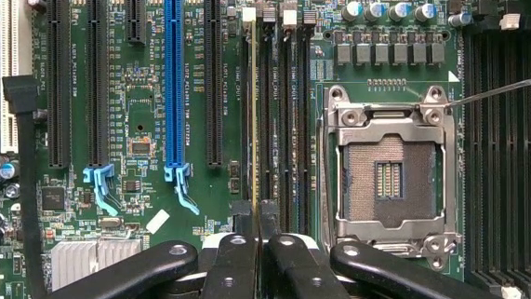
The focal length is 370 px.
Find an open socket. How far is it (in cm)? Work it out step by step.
Position in the image: (390, 171)
Opposite edges: (336, 181), (456, 173)
Apparent span = sqrt((456 - 336)^2 + (181 - 173)^2) = 120 px
True span: about 6.9 cm
Distance = focal length * true span / apparent span = 370 * 6.9 / 120 = 21.3 cm
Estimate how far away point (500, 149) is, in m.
0.205
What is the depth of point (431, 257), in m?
0.202
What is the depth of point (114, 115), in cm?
19.9
